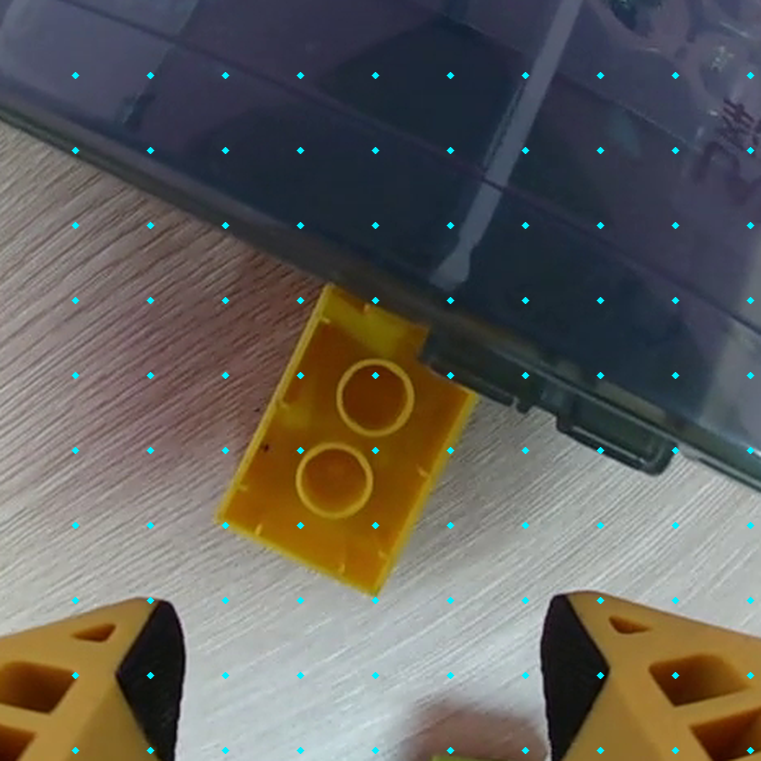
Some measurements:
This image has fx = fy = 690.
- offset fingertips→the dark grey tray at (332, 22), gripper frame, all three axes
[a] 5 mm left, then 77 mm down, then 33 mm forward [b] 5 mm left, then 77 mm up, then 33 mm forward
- b
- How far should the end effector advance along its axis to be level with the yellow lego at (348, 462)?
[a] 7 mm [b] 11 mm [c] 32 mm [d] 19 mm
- c
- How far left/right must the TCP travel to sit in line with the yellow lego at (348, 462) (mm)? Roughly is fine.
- 3 mm left
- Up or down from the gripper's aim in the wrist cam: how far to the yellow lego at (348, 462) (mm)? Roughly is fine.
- 5 mm up
